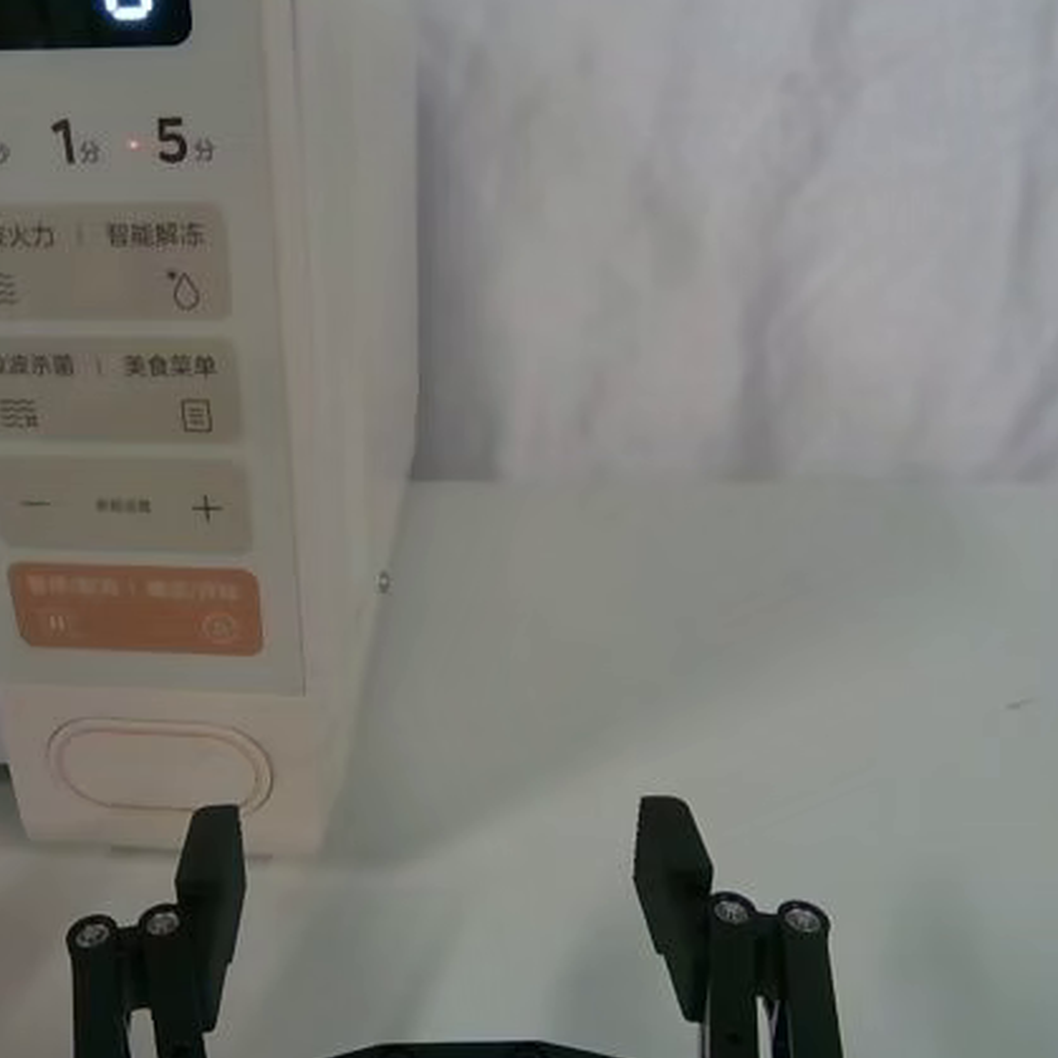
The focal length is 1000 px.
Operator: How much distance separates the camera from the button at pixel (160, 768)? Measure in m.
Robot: It's about 0.245 m away.
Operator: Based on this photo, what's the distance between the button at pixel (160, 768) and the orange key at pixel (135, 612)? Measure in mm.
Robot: Just about 45 mm.
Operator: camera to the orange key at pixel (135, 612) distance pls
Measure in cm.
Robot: It's roughly 22.5 cm from the lens.
